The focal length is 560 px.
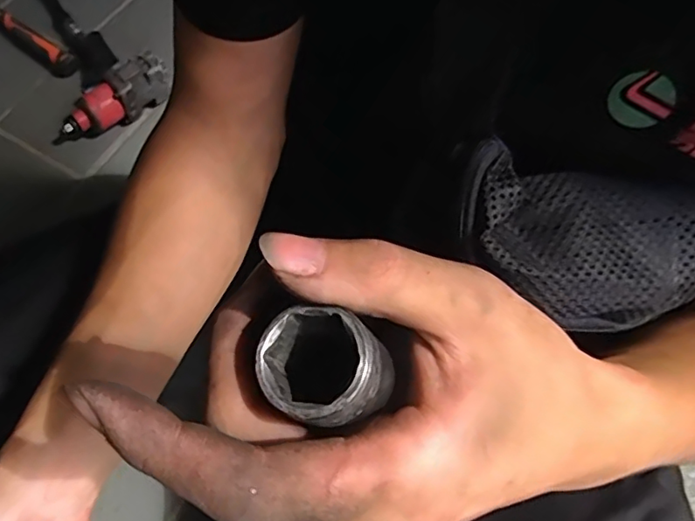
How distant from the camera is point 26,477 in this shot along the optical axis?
242 millimetres

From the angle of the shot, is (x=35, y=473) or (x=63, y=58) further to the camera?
(x=63, y=58)

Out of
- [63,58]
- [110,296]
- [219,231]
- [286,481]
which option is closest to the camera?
[286,481]

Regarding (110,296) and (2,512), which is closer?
(2,512)

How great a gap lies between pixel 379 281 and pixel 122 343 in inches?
7.66

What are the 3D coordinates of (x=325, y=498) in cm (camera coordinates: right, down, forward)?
(-0.5, 5.0, 11.5)

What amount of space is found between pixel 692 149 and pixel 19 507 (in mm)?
322

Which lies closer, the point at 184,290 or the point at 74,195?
the point at 184,290

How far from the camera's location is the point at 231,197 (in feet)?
1.054

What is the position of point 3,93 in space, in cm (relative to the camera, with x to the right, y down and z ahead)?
(-57.5, -28.4, 85.2)

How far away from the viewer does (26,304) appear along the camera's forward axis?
34.6 centimetres

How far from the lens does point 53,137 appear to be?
834 millimetres

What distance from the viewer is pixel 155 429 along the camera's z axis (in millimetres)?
108

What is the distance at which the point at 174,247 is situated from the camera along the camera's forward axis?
299 mm

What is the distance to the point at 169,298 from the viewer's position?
0.960 ft

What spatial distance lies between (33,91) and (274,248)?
940mm

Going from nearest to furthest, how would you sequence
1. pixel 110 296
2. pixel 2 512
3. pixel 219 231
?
pixel 2 512
pixel 110 296
pixel 219 231

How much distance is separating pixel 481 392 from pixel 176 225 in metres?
0.210

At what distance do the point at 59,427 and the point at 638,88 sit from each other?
29.4 centimetres

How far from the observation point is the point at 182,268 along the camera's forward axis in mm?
299

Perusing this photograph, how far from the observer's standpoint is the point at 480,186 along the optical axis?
0.800ft

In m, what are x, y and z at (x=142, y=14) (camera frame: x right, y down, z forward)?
(-0.368, -0.443, 0.965)

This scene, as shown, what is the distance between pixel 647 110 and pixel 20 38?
100.0 cm
